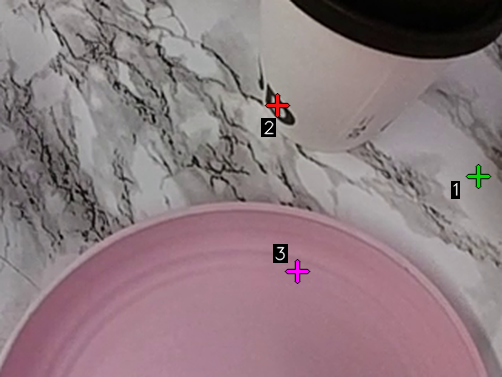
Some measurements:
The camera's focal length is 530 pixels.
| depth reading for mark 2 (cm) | 22 |
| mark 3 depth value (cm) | 21 |
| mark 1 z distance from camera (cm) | 25 |
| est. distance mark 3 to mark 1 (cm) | 11 |
